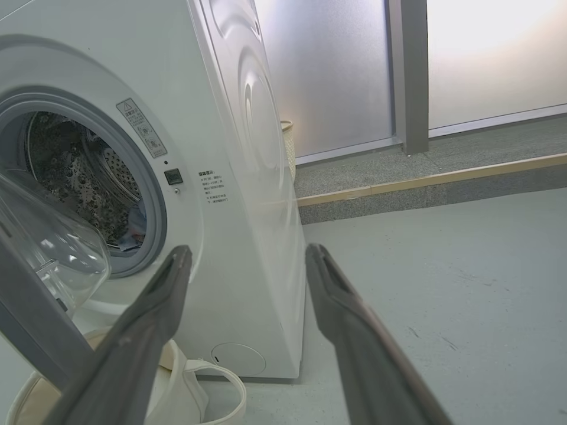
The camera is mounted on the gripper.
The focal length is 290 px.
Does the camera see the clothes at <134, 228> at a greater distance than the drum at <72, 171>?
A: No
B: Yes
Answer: A
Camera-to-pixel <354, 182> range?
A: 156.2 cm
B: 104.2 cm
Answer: B
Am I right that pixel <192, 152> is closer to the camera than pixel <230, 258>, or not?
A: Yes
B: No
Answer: A
